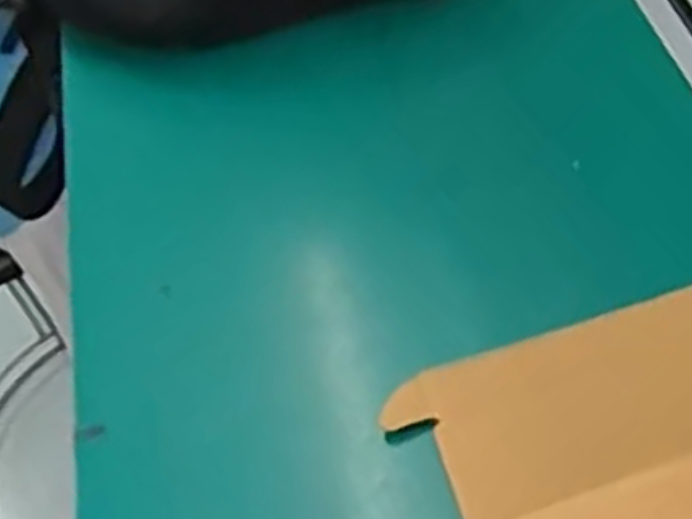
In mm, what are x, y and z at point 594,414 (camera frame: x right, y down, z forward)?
(95, 60, 430)

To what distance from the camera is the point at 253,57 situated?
1.950 feet

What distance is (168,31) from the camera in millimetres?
608

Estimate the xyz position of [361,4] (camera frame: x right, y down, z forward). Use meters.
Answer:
(0.009, -0.136, 0.614)

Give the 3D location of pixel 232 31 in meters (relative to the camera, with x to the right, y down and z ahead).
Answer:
(-0.058, -0.119, 0.611)

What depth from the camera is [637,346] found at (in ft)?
1.440

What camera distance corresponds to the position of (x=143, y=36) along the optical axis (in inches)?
24.22

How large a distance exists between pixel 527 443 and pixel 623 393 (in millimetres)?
42

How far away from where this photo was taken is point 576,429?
0.429 meters

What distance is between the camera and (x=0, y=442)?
4.711 ft

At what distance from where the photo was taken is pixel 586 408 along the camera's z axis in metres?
0.432

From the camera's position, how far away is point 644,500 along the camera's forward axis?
1.012 feet

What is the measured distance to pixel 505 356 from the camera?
44.1cm
